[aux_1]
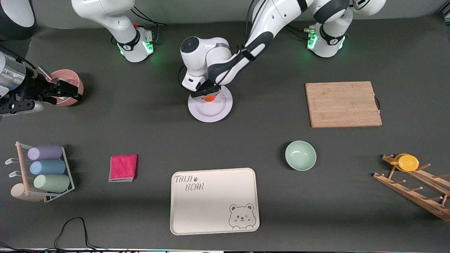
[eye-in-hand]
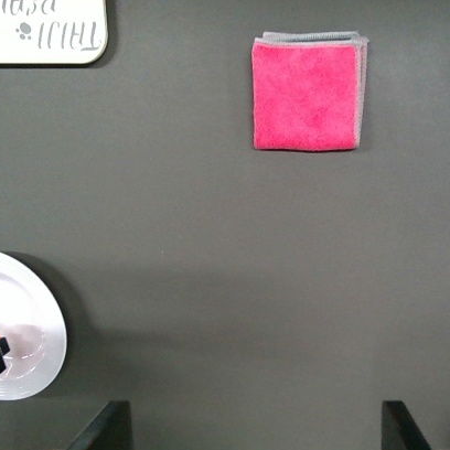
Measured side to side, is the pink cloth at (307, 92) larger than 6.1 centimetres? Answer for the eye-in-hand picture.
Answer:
yes
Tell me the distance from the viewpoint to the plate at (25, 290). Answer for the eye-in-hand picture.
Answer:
57.1 centimetres
